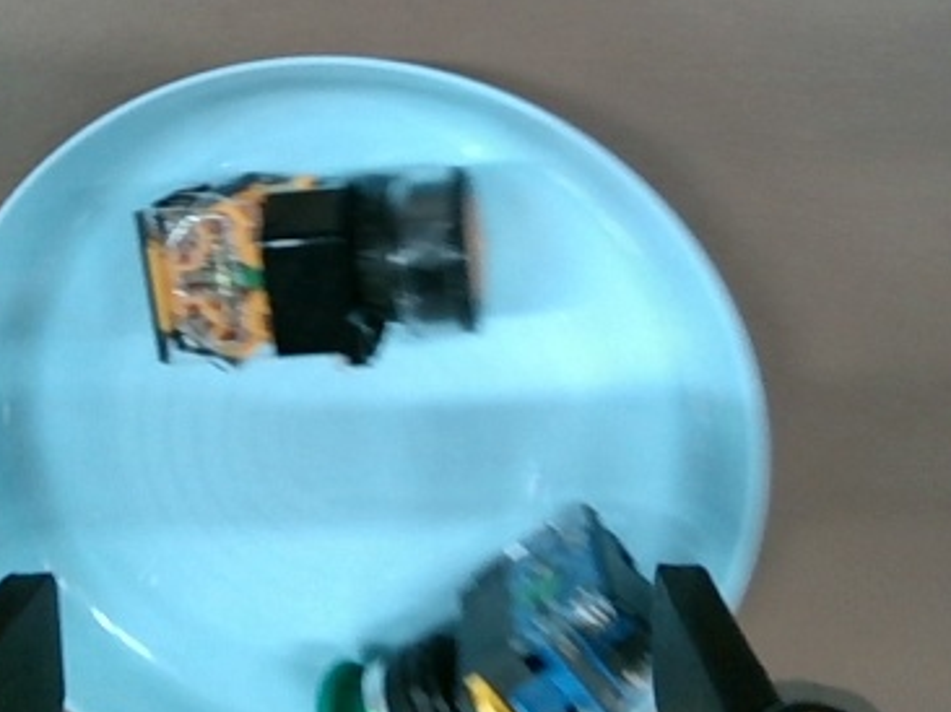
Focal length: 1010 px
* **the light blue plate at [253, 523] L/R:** Left
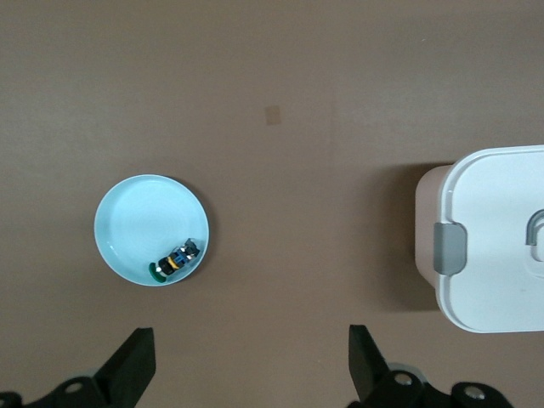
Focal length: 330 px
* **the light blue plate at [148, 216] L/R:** Left
